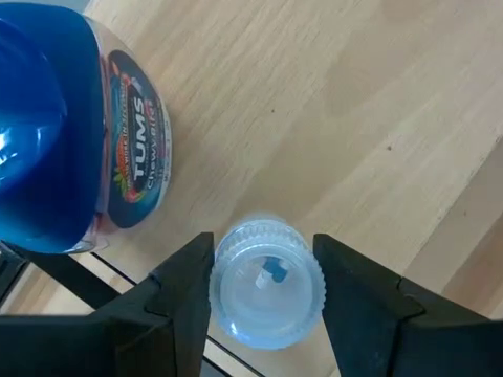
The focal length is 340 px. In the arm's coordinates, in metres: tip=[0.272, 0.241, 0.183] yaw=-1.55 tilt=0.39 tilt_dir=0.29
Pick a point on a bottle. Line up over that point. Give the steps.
Bottle: at (39, 150)
Where the gripper would land: (269, 250)
Offset right in the picture ≈ -0.048 m
Offset up in the picture ≈ 0.027 m
Picture right, in the arm's axes = (cos(yaw), sin(yaw)) = (cos(-1.55), sin(-1.55)) = (0.021, -1.000)
Picture up, in the arm's axes = (-sin(yaw), cos(yaw)) = (1.000, 0.021)
Move = offset right · picture right + offset up · picture up = -0.048 · (0.021, -1.000) + 0.027 · (1.000, 0.021) = (0.026, 0.049) m
Goal = tip + move = (0.272, 0.241) + (0.026, 0.049) = (0.298, 0.290) m
Distance to move = √(0.026² + 0.049²) = 0.055 m
Lined up to begin with (within 0.02 m)? 0.055 ≥ 0.02, so no
